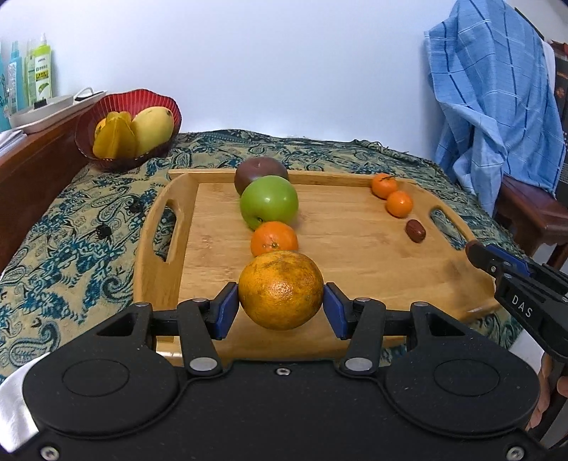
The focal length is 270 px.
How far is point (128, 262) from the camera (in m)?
0.226
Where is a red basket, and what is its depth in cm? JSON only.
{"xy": [133, 101], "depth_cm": 46.6}
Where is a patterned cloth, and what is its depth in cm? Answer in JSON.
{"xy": [67, 277], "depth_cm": 20.1}
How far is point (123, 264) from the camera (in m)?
0.223
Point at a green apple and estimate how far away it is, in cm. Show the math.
Position in the image: (269, 199)
Endpoints: (240, 206), (297, 195)
Size in pixels = √((297 − 240)² + (206 − 195)²) = 58 px
Physical size ≈ 5.6 cm
Depth = focal length × physical size ÷ size in pixels = 270 × 5.6 ÷ 58 = 26.1 cm
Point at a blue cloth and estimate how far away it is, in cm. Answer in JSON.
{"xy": [496, 117], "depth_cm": 48.6}
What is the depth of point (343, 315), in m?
0.103
